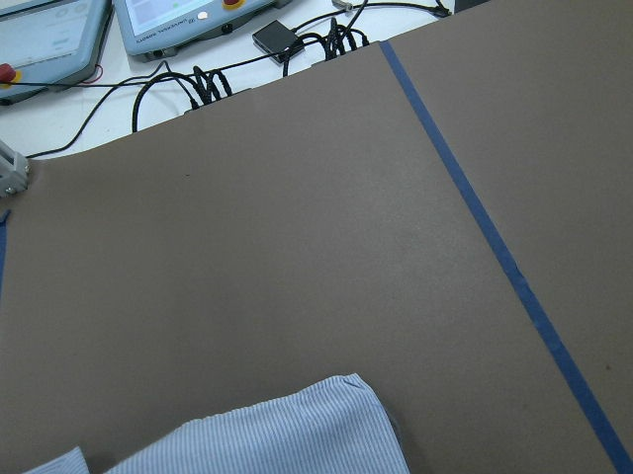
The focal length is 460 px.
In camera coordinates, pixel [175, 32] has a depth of 26 inches.
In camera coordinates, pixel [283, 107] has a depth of 17 inches.
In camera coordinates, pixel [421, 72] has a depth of 17 inches.
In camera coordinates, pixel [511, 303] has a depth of 12 inches.
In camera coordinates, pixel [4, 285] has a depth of 16 inches.
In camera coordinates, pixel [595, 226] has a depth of 12 inches.
